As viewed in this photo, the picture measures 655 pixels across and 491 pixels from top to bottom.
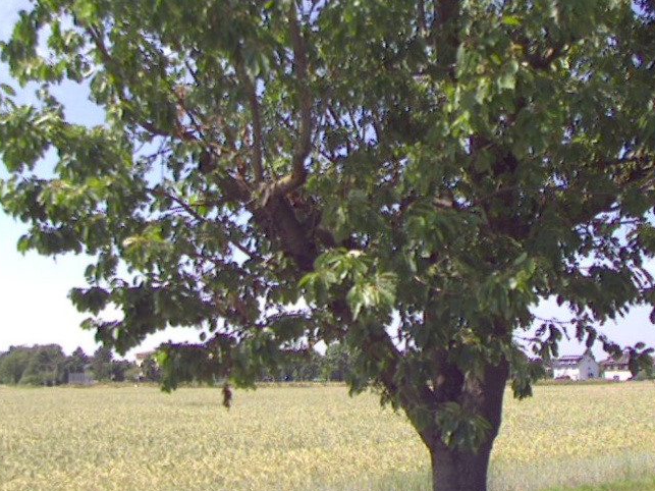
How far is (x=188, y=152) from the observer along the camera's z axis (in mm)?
6622

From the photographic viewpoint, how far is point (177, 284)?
21.3 ft

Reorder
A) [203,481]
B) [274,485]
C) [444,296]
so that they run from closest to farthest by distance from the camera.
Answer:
[444,296], [203,481], [274,485]

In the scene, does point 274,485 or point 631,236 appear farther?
point 274,485

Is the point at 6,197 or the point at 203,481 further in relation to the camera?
the point at 203,481

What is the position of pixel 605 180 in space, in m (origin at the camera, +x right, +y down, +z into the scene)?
(2.07, -0.45, 7.86)

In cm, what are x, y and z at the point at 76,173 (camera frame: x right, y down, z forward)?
(-171, -46, 682)

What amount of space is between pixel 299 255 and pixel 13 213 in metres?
2.46

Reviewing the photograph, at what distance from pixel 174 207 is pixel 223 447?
12.5 meters

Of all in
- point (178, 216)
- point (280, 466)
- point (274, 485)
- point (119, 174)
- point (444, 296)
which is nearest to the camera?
point (444, 296)

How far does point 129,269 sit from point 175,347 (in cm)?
81

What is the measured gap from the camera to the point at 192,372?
24.9 feet

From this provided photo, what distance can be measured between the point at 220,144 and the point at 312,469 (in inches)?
351

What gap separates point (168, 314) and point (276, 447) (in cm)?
1308

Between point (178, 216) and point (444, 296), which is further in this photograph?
point (178, 216)

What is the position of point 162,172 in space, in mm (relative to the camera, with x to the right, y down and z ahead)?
(-1135, -472, 6902)

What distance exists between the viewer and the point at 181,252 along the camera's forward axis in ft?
25.2

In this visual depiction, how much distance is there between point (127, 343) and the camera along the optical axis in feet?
22.8

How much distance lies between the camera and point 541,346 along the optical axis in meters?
10.2

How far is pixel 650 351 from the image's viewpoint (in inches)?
252

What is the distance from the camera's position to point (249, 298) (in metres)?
7.13

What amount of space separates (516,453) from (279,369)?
1391cm

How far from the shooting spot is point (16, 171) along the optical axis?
7.13 m
